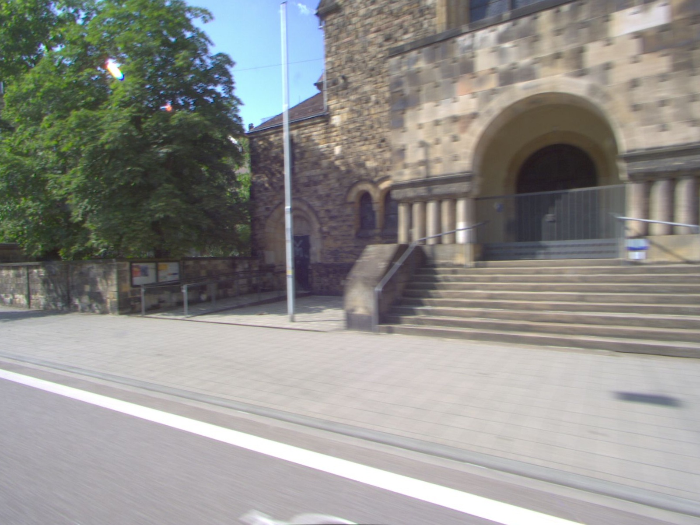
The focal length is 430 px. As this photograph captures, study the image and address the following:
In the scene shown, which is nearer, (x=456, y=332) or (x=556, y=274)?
(x=456, y=332)

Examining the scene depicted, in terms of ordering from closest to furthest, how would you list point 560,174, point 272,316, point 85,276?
point 272,316, point 560,174, point 85,276

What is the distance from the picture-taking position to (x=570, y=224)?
12384 millimetres

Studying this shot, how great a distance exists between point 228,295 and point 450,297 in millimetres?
10537

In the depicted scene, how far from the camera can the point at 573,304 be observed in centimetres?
806

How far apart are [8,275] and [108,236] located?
860cm

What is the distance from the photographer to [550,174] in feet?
43.6

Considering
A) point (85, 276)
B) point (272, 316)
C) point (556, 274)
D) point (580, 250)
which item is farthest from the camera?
point (85, 276)

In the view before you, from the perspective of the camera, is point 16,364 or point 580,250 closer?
point 16,364

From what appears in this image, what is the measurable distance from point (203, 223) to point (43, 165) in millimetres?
6175

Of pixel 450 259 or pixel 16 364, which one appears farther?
pixel 450 259

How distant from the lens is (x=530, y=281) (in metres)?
9.30

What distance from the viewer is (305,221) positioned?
59.7 feet

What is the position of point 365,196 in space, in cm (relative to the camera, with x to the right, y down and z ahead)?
(61, -247, 1677)

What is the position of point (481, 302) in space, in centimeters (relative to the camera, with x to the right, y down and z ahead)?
(270, 79, 889)

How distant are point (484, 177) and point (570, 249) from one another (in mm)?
3872

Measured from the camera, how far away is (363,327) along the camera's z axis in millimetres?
9178

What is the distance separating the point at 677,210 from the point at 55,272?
18.6 m

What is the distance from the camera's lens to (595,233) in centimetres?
1013

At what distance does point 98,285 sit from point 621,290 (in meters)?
14.5

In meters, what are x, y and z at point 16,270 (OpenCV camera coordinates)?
(-13.62, 0.31, 17.10)

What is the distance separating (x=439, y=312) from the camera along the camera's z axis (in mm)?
9021

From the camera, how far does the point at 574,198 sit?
10354 mm
